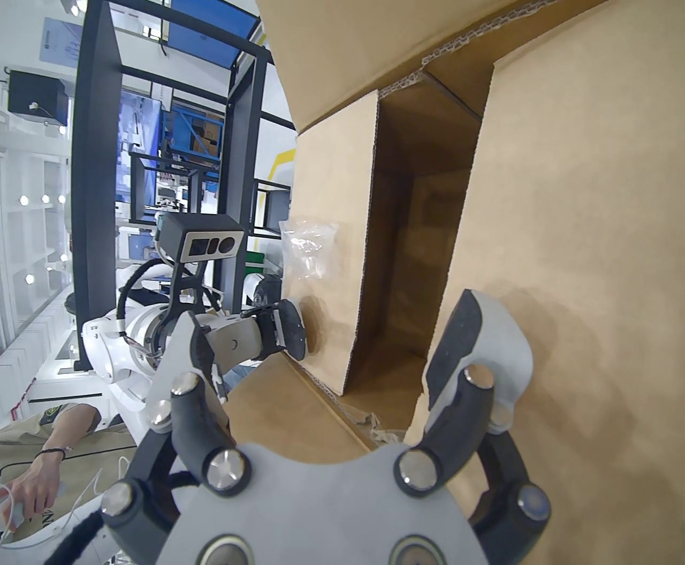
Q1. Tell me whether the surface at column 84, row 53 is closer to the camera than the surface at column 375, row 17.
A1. Nope

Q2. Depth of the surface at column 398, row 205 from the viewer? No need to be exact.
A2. It's about 13 in away.

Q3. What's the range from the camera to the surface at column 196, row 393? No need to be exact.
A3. The camera is 3 in from the surface at column 196, row 393.

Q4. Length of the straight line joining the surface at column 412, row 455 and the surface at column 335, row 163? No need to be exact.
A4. About 8 in.

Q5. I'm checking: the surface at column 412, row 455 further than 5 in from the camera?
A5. Nope

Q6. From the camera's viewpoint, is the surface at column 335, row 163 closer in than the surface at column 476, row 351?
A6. Nope

